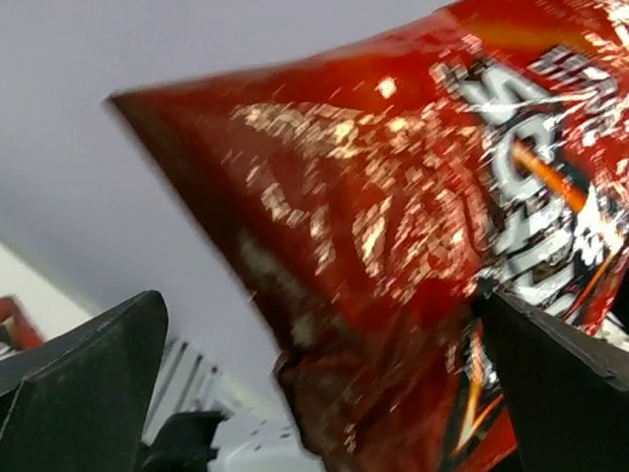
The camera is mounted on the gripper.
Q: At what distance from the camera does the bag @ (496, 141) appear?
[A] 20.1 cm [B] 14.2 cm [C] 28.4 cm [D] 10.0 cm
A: B
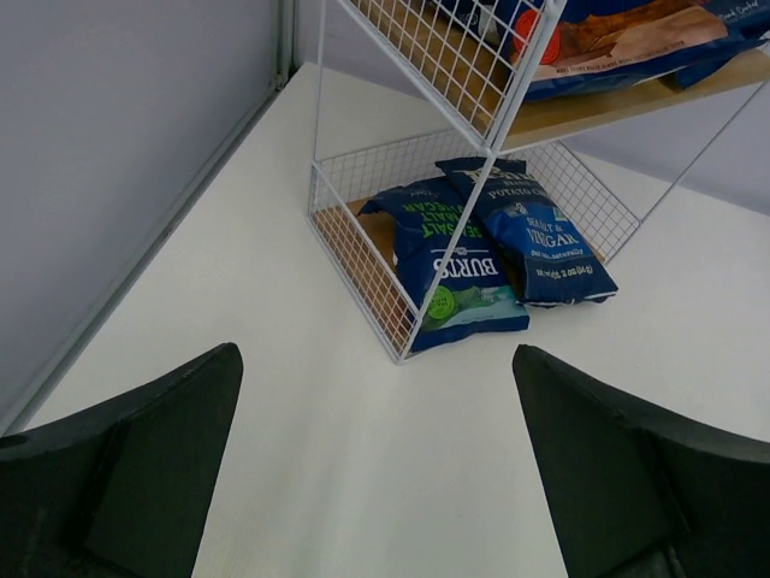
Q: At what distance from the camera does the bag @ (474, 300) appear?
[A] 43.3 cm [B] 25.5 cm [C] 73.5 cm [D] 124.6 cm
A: A
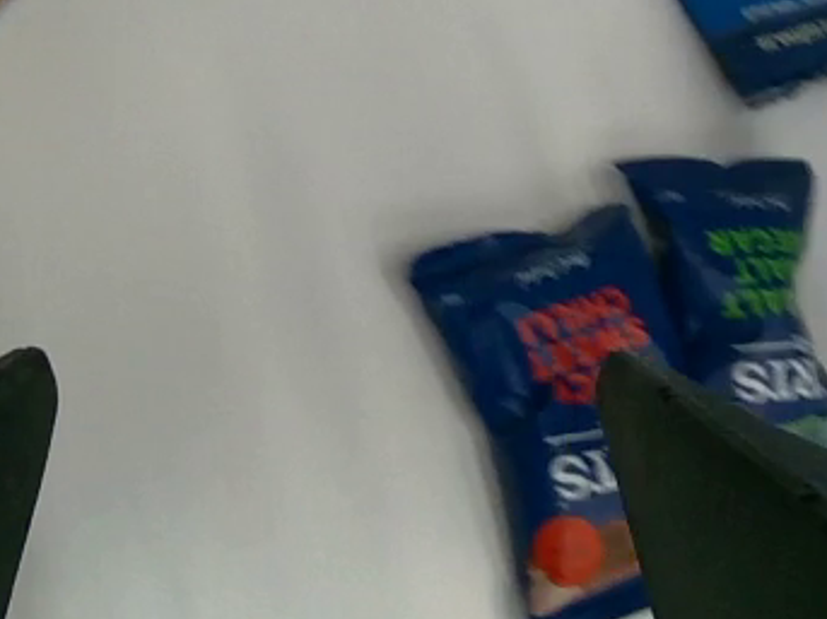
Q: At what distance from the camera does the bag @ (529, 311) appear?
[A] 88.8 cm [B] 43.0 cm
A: B
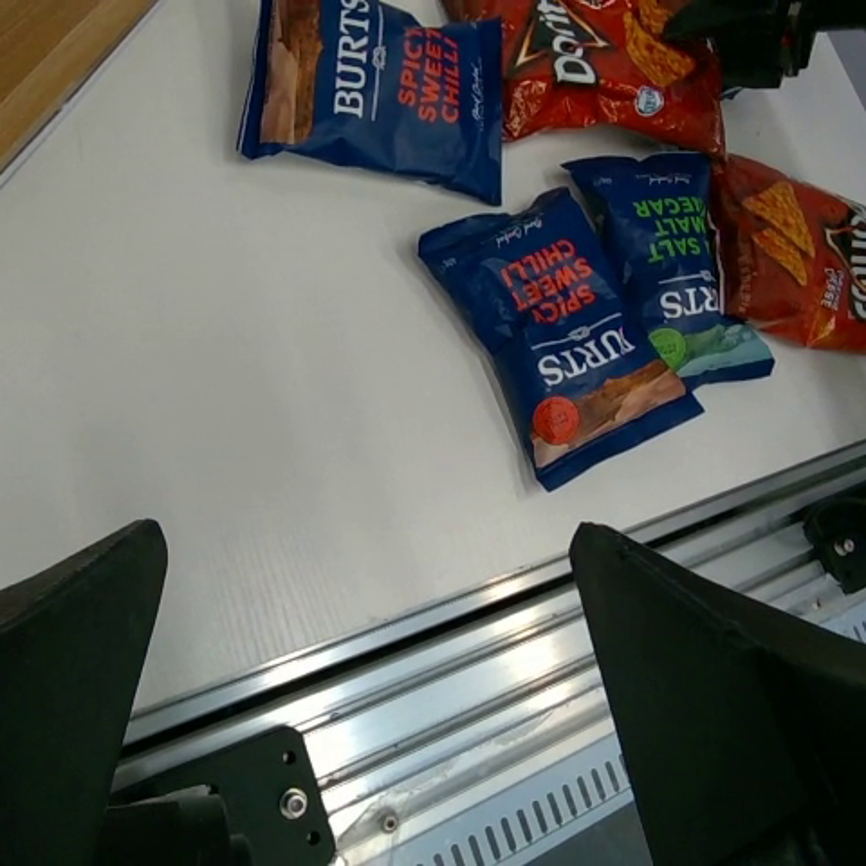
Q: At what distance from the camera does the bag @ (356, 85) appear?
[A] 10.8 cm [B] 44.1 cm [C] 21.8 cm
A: B
